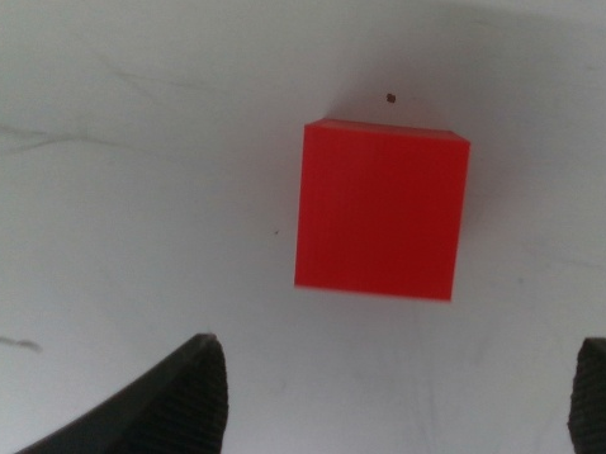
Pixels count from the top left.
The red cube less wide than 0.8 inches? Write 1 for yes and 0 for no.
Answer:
0
